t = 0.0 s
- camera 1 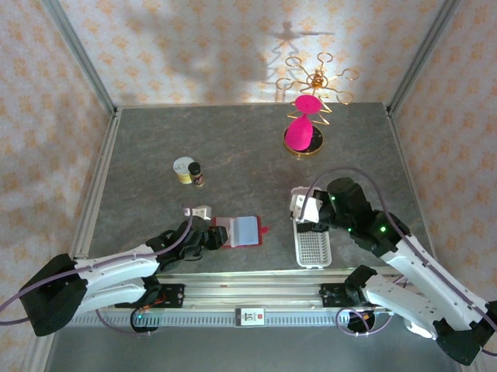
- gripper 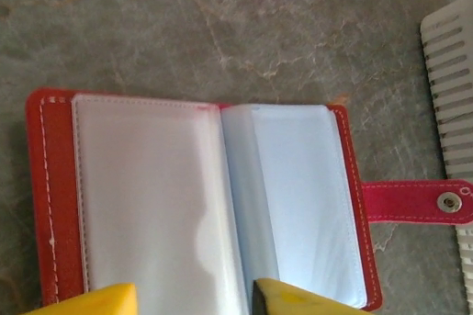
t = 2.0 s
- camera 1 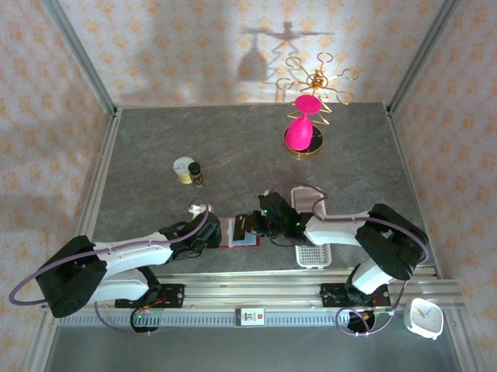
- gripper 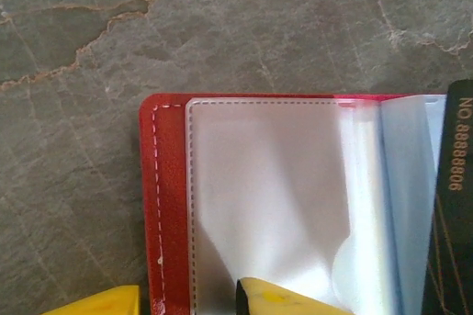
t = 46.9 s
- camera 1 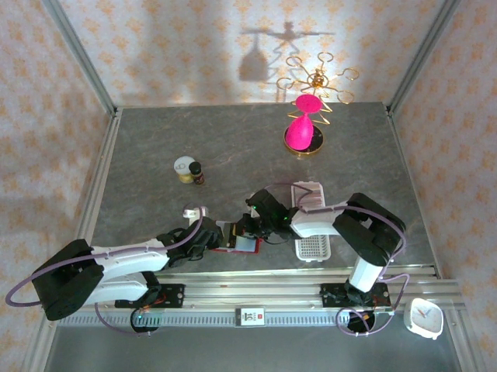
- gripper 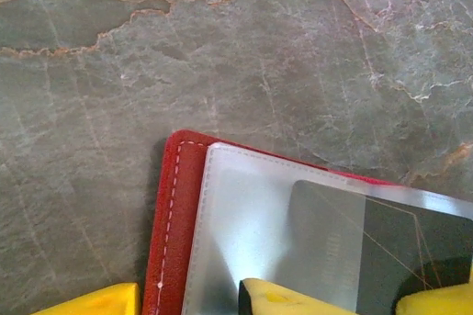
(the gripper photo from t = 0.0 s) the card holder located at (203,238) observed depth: 123 millimetres
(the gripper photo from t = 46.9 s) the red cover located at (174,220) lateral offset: 5 millimetres to the left
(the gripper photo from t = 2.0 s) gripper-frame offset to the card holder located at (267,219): 19 millimetres to the right, 18 millimetres up and 11 millimetres forward
